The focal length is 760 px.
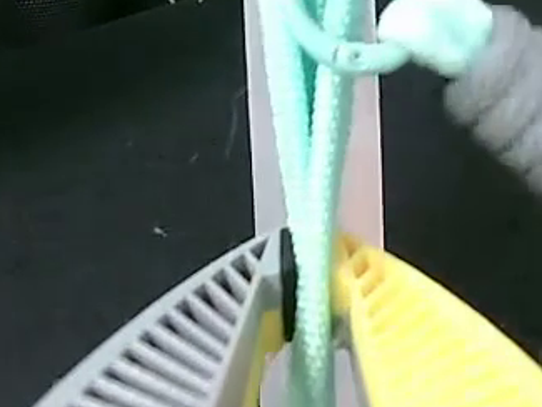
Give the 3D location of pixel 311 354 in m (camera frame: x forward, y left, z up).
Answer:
(0.119, -0.006, -0.023)

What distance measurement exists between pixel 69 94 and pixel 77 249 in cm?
12.7

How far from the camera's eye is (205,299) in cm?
11.2

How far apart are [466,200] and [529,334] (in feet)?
0.250

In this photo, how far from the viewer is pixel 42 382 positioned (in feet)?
1.161

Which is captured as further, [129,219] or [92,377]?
[129,219]

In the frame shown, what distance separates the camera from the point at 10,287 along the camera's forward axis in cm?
39.3

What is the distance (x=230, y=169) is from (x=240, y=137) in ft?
0.077

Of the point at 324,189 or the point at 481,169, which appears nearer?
the point at 324,189

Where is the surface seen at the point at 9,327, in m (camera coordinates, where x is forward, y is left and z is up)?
(0.378, 0.121, -0.057)

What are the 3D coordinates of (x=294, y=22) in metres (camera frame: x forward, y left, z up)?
(0.125, -0.004, 0.030)

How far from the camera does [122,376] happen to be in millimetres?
95

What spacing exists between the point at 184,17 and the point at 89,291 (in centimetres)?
21.6

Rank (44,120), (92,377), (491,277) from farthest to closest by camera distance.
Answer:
(44,120) > (491,277) > (92,377)

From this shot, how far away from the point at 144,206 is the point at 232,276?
0.303m

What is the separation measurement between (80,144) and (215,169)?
0.089 m

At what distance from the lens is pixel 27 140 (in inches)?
18.24

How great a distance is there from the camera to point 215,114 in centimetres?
44.6

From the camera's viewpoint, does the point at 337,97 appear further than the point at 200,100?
No

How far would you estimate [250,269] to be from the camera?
0.386ft

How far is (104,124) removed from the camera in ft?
1.509

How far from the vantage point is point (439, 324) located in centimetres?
10.0

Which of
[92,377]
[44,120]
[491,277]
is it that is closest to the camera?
[92,377]
